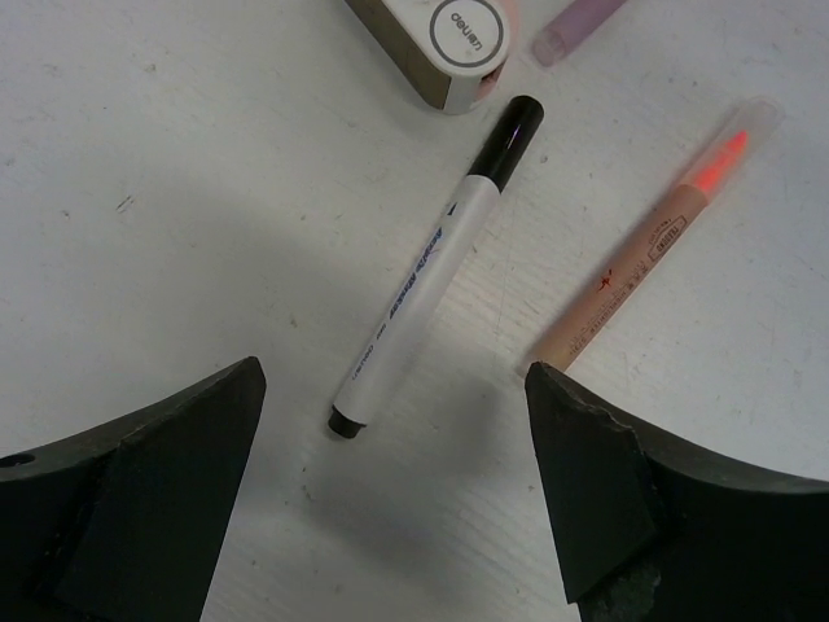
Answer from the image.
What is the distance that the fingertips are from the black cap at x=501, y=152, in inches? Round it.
3 in.
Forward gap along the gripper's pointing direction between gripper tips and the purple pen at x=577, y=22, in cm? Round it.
10 cm.
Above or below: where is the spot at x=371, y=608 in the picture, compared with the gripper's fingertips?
Below.
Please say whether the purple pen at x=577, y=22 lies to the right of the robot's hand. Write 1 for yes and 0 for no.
1
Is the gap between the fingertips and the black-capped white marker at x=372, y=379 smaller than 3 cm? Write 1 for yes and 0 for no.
1
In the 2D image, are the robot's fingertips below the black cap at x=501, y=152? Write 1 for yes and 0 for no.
1.
